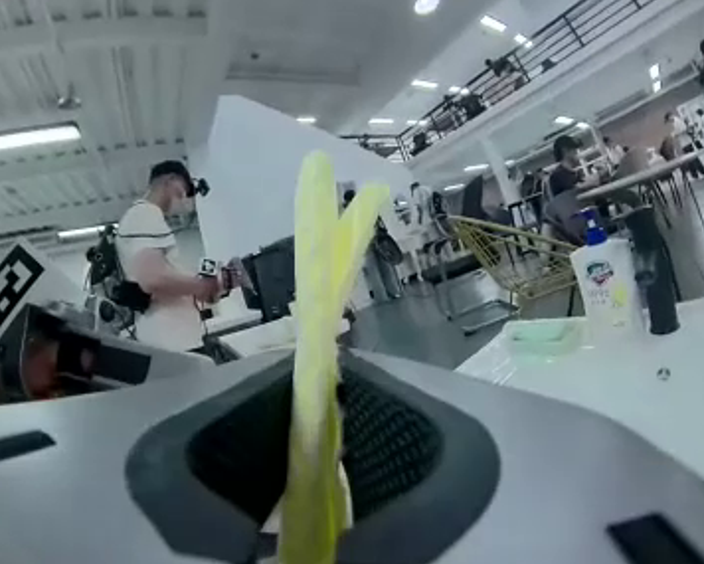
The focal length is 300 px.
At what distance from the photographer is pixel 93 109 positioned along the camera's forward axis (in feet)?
6.021

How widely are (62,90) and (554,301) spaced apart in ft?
13.330

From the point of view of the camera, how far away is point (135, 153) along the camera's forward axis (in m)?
2.752

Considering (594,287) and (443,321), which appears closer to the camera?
(594,287)

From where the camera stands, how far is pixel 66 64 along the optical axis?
122.4 cm

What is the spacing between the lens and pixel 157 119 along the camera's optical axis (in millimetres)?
2379

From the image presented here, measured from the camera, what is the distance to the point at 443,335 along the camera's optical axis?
2205 mm

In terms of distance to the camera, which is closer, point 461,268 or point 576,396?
point 576,396

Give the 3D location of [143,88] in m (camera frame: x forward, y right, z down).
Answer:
(1.850, -1.832, -1.593)

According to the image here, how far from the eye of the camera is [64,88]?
142.6cm

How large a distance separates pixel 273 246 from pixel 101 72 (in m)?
2.128

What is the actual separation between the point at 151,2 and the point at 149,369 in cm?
228.8

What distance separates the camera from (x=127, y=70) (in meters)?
1.576

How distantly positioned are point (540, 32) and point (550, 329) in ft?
21.276

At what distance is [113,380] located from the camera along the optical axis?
6.96 inches

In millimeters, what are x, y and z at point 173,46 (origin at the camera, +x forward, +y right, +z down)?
(1533, -1354, -1698)

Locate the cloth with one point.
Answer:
(311, 363)

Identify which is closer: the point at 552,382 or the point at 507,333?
the point at 552,382
